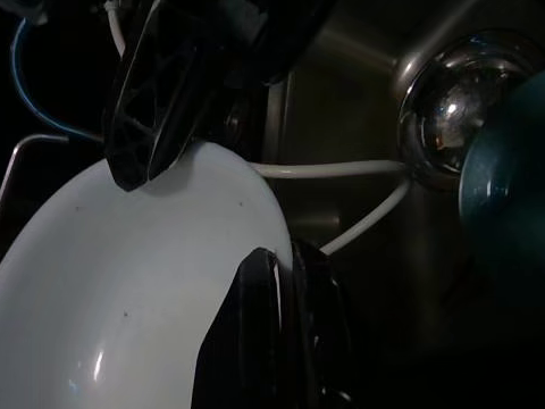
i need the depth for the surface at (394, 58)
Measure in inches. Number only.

22.8

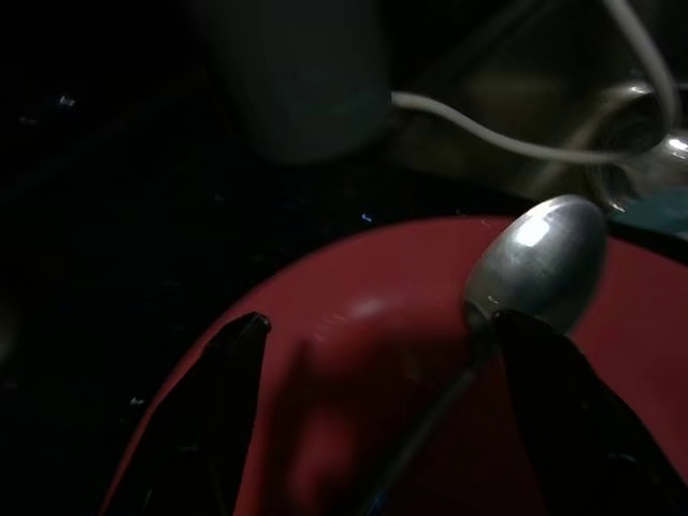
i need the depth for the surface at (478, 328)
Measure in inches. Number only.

6.3

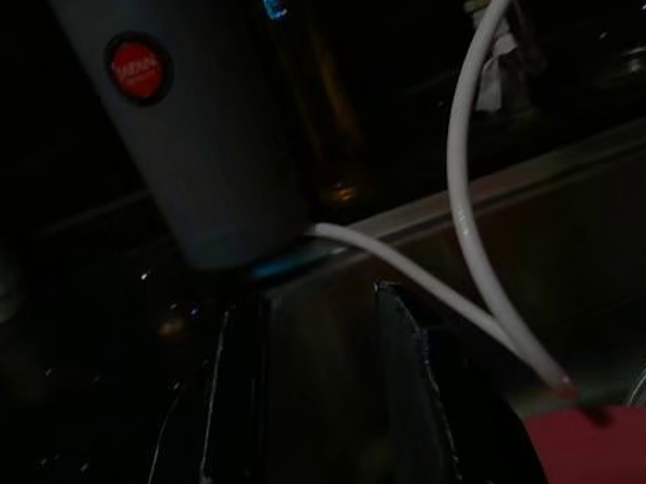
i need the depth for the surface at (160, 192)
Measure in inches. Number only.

16.1

